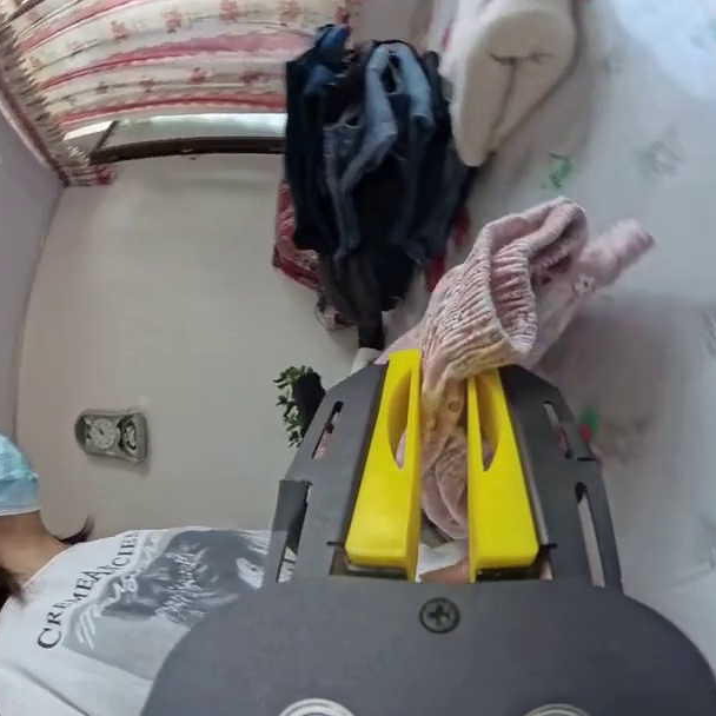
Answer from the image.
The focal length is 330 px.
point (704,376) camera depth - 0.124 meters
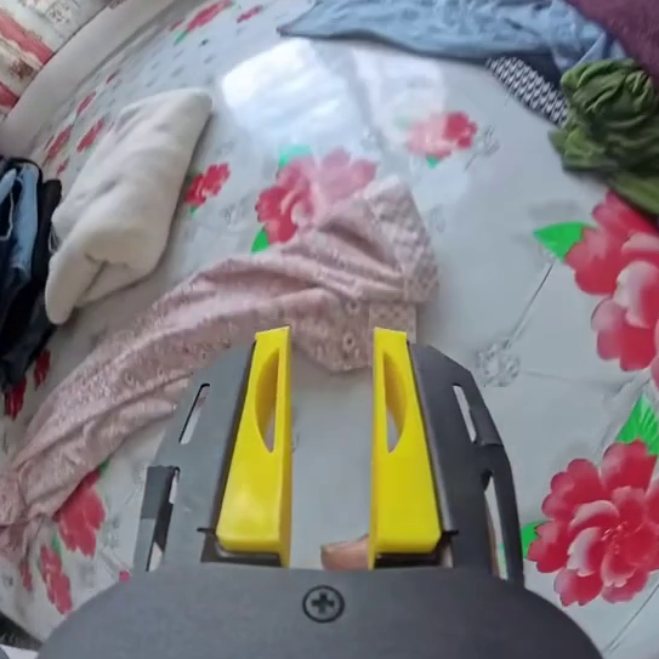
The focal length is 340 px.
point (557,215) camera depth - 0.276 meters
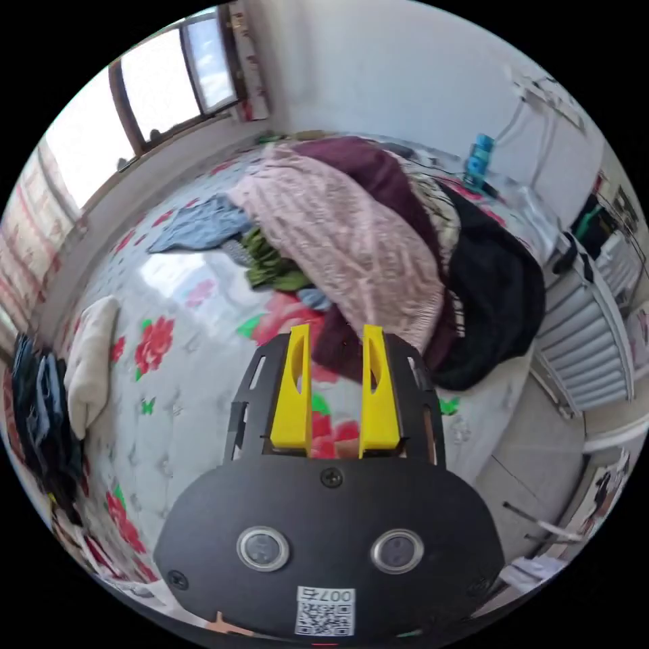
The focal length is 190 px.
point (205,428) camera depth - 0.255 meters
